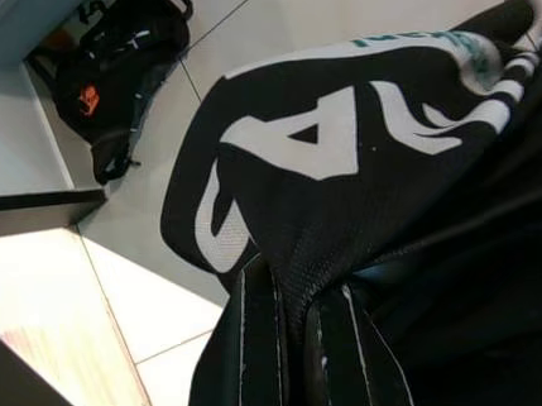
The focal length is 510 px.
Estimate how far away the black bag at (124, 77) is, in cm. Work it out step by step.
True size ≈ 32.2 cm
Opposite edges: (59, 116), (188, 41)
Size in the image = √((188 − 59)² + (116 − 41)²) = 149 px
Distance from the camera = focal length × true size / size in the image = 510 × 32.2 / 149 = 110.2 cm
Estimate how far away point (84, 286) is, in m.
1.241
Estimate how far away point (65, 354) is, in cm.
128.4
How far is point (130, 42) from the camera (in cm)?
101.7
